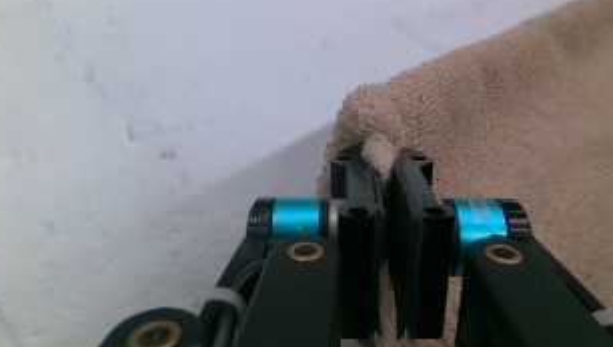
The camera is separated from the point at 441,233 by 3.0 inches.
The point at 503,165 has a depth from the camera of 6.6 inches.
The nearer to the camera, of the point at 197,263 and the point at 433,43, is the point at 197,263.
